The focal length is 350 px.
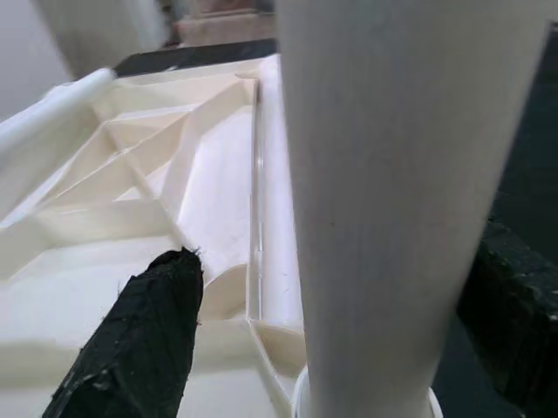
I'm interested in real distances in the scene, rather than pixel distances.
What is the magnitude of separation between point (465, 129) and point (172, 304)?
0.216 ft

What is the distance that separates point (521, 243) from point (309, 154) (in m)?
0.051

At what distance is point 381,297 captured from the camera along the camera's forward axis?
0.209ft

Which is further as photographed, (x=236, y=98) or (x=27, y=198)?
(x=236, y=98)

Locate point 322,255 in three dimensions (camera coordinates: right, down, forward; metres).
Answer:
(0.008, 0.009, 0.063)

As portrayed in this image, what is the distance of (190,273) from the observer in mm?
89

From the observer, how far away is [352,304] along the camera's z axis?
0.066m

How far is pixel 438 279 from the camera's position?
0.063m

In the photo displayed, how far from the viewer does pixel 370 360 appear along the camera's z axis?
2.94 inches

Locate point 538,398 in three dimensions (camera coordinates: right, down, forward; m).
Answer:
(0.045, 0.034, 0.061)

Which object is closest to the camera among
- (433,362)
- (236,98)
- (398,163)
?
(398,163)

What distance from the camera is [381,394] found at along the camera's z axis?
0.264 ft

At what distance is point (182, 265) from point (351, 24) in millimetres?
67

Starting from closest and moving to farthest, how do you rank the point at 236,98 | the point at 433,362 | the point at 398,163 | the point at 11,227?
the point at 398,163
the point at 433,362
the point at 11,227
the point at 236,98

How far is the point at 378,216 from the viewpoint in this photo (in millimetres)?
56

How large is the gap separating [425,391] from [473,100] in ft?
0.238

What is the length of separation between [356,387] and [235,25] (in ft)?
3.381

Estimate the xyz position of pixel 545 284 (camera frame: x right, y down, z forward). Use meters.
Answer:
(0.047, 0.014, 0.061)

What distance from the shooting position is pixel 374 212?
0.056 meters

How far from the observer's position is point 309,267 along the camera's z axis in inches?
2.65

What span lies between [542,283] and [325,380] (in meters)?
0.051

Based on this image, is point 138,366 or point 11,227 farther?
point 11,227

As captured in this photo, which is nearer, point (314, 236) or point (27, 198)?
point (314, 236)
